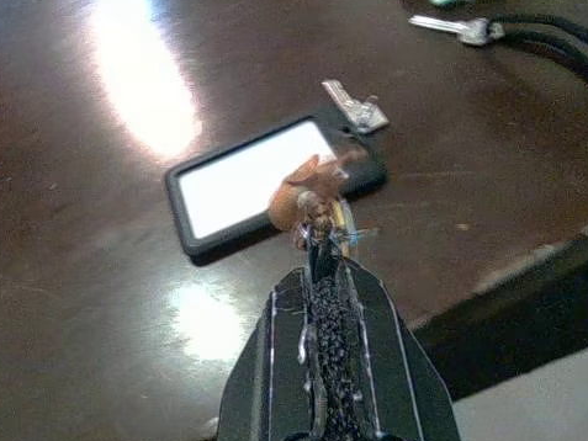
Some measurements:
Input: In this picture, how far from the camera is the small brown charm at [311, 190]?
Output: 0.116 metres.
Input: Has the point at [307, 76] got more than 0.16 metres of space between it and the camera?
Output: Yes.
Input: What's the length of the vector from the small brown charm at [311, 190] to the point at [307, 76]?
Output: 0.192 metres.
Input: What's the camera depth reading for the point at [197, 76]?
Output: 0.321 metres.
Input: Which lies at a shorter distance from the camera: the point at [482, 138] or the point at [100, 70]?
Output: The point at [482, 138].
Input: Distance from camera: which is greater, the point at [411, 161] or the point at [35, 49]?
Output: The point at [35, 49].
